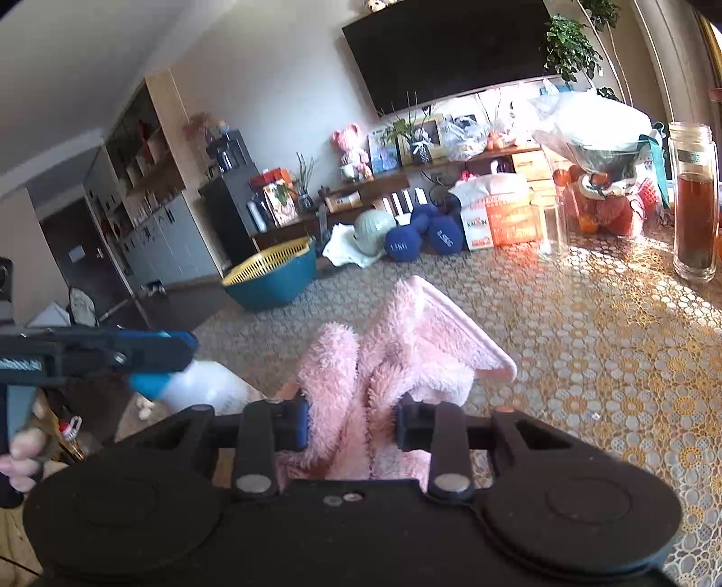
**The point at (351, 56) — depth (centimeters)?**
~172.2 cm.

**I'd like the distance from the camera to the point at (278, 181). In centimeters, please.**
~240.1 cm.

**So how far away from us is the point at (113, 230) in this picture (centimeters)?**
~408.7 cm.

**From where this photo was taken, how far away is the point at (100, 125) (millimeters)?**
~2813 mm.

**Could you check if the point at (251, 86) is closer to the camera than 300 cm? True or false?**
True.

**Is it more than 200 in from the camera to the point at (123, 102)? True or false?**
False.

